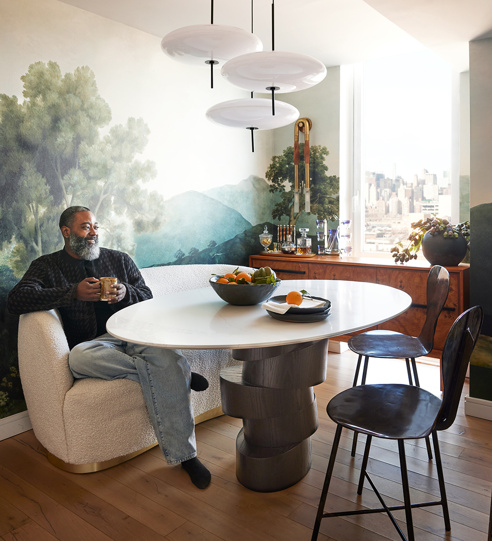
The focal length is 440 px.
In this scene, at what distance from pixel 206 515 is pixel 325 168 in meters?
3.20

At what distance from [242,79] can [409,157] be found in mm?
2602

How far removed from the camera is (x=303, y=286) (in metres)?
2.48

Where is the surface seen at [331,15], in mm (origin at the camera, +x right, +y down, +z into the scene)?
(565, -1680, 2924)

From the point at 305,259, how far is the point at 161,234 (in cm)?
123

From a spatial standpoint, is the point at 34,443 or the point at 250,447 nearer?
the point at 250,447

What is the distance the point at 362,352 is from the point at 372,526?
2.49 ft

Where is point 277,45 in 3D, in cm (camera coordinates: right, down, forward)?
(24, -176, 348)

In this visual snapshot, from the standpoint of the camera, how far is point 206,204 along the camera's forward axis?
380cm

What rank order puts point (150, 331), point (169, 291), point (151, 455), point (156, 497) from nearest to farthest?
point (150, 331) < point (156, 497) < point (151, 455) < point (169, 291)

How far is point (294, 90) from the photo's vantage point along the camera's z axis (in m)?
1.88

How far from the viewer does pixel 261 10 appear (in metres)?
2.86

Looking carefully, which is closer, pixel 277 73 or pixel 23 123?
pixel 277 73

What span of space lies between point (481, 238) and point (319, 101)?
7.36 ft

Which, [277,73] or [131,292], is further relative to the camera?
[131,292]

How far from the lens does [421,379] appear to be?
10.3ft

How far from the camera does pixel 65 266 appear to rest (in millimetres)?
2455

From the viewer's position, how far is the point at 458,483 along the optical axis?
6.33 ft

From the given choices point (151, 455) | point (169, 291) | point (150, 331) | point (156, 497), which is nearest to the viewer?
point (150, 331)

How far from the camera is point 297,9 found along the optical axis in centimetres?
283

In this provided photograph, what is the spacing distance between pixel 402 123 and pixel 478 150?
5.31 feet

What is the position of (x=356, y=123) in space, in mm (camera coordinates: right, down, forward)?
(1026, -1372, 4141)

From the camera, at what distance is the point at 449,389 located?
133 cm
